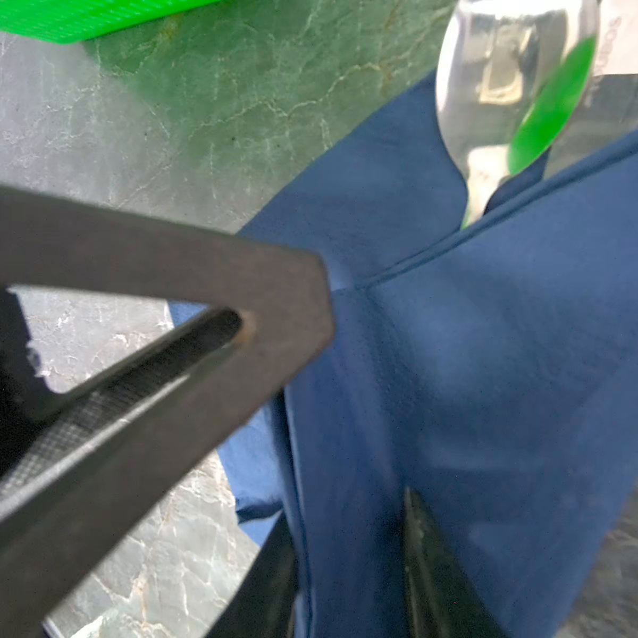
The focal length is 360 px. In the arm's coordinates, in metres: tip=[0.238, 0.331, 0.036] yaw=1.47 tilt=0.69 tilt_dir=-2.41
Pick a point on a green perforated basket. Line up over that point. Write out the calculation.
Green perforated basket: pixel (56, 21)
Where the gripper would land: (351, 511)
Gap right in the image ~ -0.163 m
Gap up in the image ~ 0.178 m
Image right, in the arm's axes = (cos(yaw), sin(yaw)) = (cos(1.47), sin(1.47)) = (0.101, 0.995)
Image up, in the arm's axes = (-sin(yaw), cos(yaw)) = (-0.995, 0.101)
Move = gap right * image right + gap up * image up = -0.163 * (0.101, 0.995) + 0.178 * (-0.995, 0.101) = (-0.194, -0.144) m
Target = tip + move = (0.238, 0.331) + (-0.194, -0.144) = (0.044, 0.187) m
Distance to move = sqrt((-0.194)**2 + (-0.144)**2) = 0.242 m
Lined up to begin with (within 0.02 m)? 0.242 >= 0.02, so no
